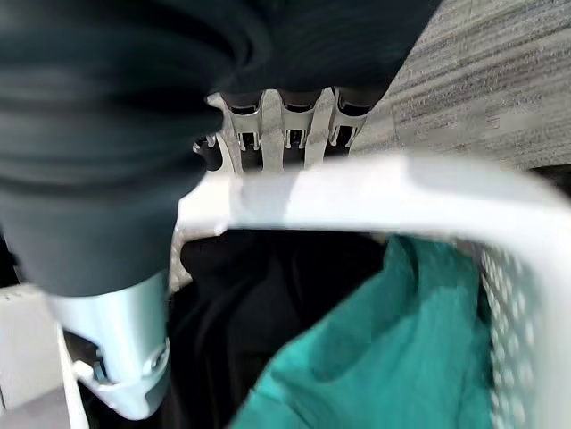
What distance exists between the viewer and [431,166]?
0.288 ft

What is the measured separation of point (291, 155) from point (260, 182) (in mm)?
79

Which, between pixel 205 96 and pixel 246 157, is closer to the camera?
pixel 205 96

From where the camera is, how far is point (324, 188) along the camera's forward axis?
0.316 ft

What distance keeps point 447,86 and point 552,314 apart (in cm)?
54.2

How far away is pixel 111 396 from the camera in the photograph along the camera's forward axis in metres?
0.078

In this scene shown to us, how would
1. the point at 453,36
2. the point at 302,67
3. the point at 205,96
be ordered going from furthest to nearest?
the point at 453,36, the point at 302,67, the point at 205,96

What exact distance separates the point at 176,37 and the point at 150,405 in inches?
3.77

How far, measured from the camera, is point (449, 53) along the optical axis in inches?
19.37

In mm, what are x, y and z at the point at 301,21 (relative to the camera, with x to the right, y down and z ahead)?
(6, -44, 61)

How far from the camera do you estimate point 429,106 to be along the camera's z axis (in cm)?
51.8

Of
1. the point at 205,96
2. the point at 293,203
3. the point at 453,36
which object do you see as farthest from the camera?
the point at 453,36

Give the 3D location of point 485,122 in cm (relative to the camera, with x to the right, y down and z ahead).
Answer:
(36.1, -17.7, 47.5)

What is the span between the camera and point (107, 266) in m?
0.060

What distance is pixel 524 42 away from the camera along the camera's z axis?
43.4 centimetres

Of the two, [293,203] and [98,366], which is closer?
[98,366]

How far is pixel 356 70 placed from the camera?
8.5 centimetres

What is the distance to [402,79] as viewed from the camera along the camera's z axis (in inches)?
21.18

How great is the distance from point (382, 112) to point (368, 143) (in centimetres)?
6.4

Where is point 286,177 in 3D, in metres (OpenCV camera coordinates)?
(0.006, -0.019, 0.105)

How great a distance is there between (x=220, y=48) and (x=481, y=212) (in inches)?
3.39

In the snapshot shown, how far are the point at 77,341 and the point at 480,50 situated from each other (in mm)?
648

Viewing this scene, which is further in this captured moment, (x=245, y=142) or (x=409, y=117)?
(x=409, y=117)
